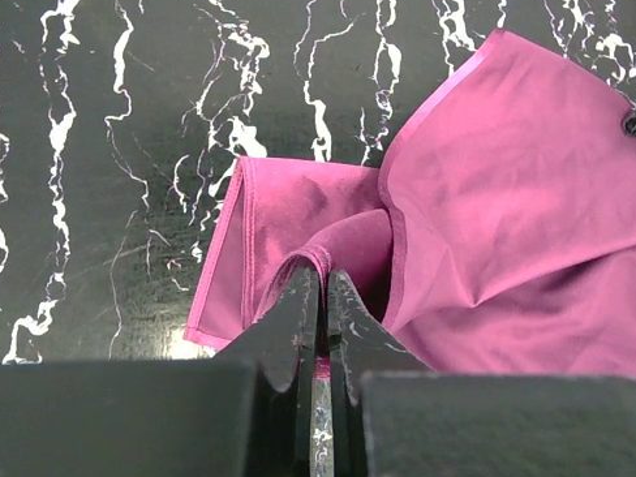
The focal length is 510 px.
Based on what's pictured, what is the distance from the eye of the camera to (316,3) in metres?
0.375

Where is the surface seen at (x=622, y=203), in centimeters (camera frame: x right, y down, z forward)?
(23.0, -2.6, 37.4)

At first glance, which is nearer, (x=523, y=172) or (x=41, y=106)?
(x=41, y=106)

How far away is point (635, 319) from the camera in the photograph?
362 mm

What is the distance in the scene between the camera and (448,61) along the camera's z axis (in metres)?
0.377

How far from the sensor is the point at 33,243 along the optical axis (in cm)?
33.4

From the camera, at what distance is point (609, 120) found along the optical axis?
14.69 inches

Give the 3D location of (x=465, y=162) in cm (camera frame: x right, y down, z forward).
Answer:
(11.0, -5.7, 37.3)

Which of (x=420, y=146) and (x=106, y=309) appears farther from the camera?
(x=420, y=146)

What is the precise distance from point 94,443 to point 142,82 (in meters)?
0.363

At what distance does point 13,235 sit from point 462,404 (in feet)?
1.179

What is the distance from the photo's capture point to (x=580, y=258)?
0.364m

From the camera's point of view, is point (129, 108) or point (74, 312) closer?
point (74, 312)

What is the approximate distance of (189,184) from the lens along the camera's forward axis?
34.7cm

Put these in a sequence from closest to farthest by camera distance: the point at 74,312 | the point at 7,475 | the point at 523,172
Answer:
the point at 7,475
the point at 74,312
the point at 523,172

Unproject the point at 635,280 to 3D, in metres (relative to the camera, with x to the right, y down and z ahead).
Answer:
(0.233, 0.031, 0.365)

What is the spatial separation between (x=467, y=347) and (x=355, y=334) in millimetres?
279

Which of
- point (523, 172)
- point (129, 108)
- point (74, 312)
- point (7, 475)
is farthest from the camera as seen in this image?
point (523, 172)

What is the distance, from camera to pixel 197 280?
0.339 metres

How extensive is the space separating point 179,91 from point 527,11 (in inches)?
10.93

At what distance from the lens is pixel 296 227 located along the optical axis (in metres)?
0.347

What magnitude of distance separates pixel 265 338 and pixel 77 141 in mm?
308

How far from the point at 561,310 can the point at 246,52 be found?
0.963ft
